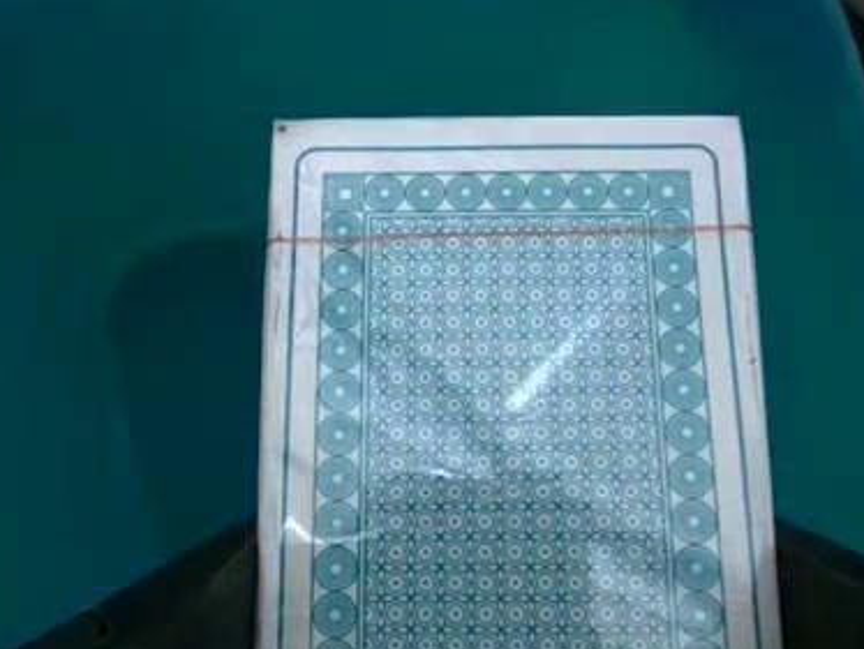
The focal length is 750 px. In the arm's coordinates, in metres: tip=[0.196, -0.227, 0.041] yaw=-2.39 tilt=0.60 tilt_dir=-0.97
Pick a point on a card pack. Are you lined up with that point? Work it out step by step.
Card pack: pixel (509, 435)
Spot straight below the gripper: (500, 540)
Gap right in the picture: about -0.001 m
Gap up in the picture: about 0.012 m
Picture right, in the arm's axes = (cos(yaw), sin(yaw)) = (cos(-2.39), sin(-2.39)) = (-0.731, -0.683)
Picture up, in the arm's axes = (-sin(yaw), cos(yaw)) = (0.683, -0.731)
Move = gap right * picture right + gap up * picture up = -0.001 * (-0.731, -0.683) + 0.012 * (0.683, -0.731) = (0.009, -0.008) m
New position = tip + move = (0.196, -0.227) + (0.009, -0.008) = (0.205, -0.235) m
Length of the move = sqrt(0.009^2 + (-0.008)^2) = 0.012 m
Lined up (within 0.02 m)? 0.012 < 0.02, so yes
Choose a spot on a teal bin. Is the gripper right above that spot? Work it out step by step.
Teal bin: pixel (33, 342)
Spot straight below the gripper: (500, 540)
Gap right in the picture: about -0.085 m
Gap up in the picture: about 0.040 m
Picture right, in the arm's axes = (cos(yaw), sin(yaw)) = (cos(-2.39), sin(-2.39)) = (-0.731, -0.683)
Picture up, in the arm's axes = (-sin(yaw), cos(yaw)) = (0.683, -0.731)
Move = gap right * picture right + gap up * picture up = -0.085 * (-0.731, -0.683) + 0.040 * (0.683, -0.731) = (0.089, 0.029) m
New position = tip + move = (0.196, -0.227) + (0.089, 0.029) = (0.285, -0.198) m
Length of the move = sqrt(0.089^2 + 0.029^2) = 0.094 m
Lined up (within 0.02 m)? 0.094 >= 0.02, so no
